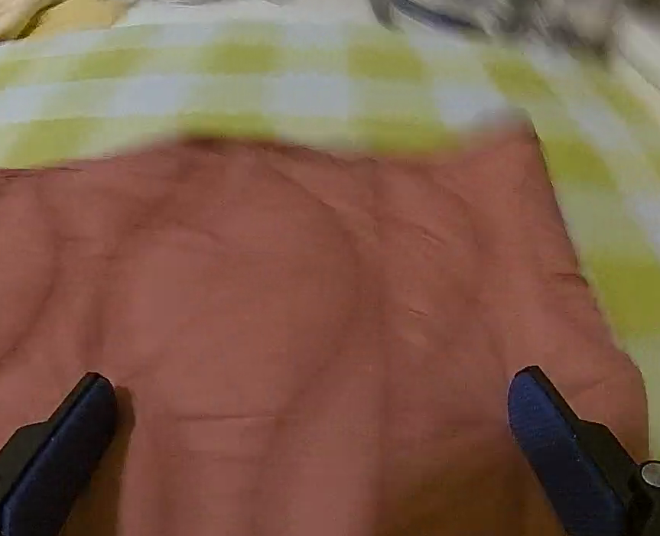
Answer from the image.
Along the camera's viewing axis, the surface at (208, 91) is 29.4 cm out.
From the look of it, the surface at (622, 37) is 38.9 cm from the camera.
Between the surface at (471, 290) and the surface at (356, 184), the one more in the foreground is the surface at (471, 290).
From the lens, the surface at (508, 157) is about 20.5 cm away.
Of the surface at (550, 220) and the surface at (209, 352), the shallower in depth is the surface at (209, 352).
